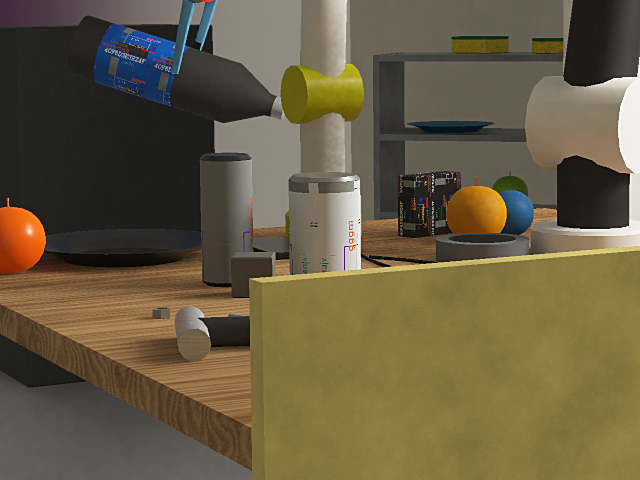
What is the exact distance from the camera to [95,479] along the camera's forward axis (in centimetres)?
368.1

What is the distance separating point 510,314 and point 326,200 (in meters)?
0.599

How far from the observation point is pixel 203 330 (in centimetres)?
144.4

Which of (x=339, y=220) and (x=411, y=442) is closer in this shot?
(x=411, y=442)

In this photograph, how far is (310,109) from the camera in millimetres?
2134

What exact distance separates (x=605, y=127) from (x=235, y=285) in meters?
0.465

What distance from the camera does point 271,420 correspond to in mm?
1164

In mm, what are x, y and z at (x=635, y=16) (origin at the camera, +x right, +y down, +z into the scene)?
(350, -248, 1985)

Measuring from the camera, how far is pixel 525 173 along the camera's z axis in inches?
236.06

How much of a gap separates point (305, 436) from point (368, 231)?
1100mm

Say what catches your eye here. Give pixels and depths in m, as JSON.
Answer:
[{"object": "bottle", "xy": [154, 79], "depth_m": 2.494}, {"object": "can", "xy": [224, 213], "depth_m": 1.810}]

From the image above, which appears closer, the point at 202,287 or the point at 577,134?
the point at 202,287

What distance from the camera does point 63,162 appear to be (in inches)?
179.42

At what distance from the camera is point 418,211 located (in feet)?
7.198

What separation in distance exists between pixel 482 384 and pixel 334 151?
3.128 feet

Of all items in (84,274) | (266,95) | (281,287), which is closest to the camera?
(281,287)

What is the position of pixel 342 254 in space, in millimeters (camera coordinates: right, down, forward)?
(23, 15, 1829)

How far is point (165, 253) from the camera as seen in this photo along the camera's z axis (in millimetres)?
1951
